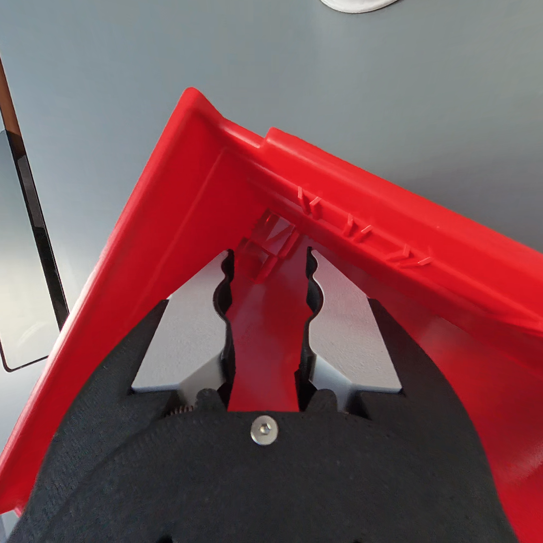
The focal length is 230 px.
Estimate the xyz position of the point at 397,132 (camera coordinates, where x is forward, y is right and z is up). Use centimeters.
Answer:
(15.4, 8.5, 9.4)

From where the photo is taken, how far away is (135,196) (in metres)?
0.08

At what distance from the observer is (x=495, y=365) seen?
0.14 m

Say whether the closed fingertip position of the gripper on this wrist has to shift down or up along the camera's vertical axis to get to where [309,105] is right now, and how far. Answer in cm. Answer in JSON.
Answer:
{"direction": "up", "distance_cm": 10.9}

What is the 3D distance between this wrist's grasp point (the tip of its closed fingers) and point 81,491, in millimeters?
128

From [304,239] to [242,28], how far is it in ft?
0.58

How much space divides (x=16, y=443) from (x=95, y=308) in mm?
72

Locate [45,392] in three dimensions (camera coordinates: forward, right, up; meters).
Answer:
(0.099, -0.098, -0.053)

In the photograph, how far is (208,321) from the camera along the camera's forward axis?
8.3 centimetres

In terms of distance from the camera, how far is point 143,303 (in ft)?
0.38

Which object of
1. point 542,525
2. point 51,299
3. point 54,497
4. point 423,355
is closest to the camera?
point 54,497

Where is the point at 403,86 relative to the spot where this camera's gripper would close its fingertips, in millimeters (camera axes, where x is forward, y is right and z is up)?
(1, 89, 110)

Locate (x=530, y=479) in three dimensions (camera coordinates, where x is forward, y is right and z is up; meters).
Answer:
(0.132, 0.150, -0.120)

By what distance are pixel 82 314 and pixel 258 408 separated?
0.14 metres

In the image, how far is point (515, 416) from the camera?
0.13m

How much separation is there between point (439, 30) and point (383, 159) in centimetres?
8.6

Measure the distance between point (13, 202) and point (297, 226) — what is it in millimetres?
319

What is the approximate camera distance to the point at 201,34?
19.2cm

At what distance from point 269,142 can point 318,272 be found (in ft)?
0.20

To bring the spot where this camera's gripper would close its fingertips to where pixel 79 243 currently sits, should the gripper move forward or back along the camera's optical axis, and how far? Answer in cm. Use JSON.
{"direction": "forward", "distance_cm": 7.5}

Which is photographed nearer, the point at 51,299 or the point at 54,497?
the point at 54,497

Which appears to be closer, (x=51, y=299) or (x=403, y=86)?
(x=403, y=86)

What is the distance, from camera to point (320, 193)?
8.4cm

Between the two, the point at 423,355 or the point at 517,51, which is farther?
the point at 517,51

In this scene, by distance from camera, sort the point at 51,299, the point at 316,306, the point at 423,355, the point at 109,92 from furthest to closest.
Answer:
the point at 51,299 > the point at 109,92 > the point at 316,306 > the point at 423,355

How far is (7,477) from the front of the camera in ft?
0.35

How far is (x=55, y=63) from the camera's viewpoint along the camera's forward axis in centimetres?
23.5
